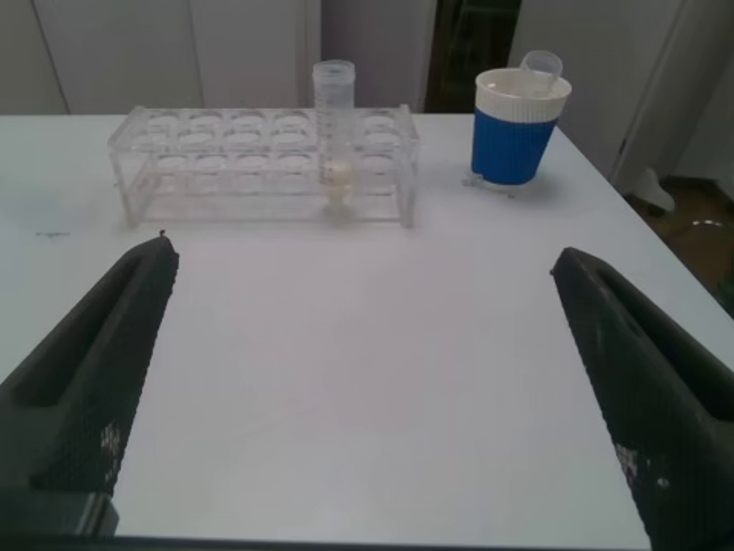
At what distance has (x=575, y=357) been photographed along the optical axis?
31.3 cm

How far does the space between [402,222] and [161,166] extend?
20.1 cm

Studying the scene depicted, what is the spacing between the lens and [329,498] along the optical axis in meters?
0.23

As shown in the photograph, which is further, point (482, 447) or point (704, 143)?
point (704, 143)

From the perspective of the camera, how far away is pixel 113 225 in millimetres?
401

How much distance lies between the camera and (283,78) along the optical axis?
1.09 meters

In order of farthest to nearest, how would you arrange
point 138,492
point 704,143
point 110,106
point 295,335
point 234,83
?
point 704,143
point 110,106
point 234,83
point 295,335
point 138,492

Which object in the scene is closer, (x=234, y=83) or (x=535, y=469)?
(x=535, y=469)

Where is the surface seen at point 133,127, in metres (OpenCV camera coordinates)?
(-0.189, -0.120, 0.388)

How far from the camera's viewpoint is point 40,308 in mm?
319

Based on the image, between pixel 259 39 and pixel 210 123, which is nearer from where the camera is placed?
pixel 210 123

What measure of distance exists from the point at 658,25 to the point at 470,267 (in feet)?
4.56

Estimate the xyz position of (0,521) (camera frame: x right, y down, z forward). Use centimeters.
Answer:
(-4.5, 3.0, 5.6)

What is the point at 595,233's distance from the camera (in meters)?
0.42

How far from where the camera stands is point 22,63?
4.010ft

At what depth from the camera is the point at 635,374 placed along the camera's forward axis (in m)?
0.10

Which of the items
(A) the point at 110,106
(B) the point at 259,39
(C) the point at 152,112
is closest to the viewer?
(C) the point at 152,112

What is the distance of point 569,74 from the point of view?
1.51 m

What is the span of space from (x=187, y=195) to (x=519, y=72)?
313 mm

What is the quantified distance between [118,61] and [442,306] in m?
1.30

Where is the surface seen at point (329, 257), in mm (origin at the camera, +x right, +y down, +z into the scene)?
(-29, -13, 379)

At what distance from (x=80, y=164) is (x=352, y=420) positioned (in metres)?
0.40

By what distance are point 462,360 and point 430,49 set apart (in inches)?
41.53
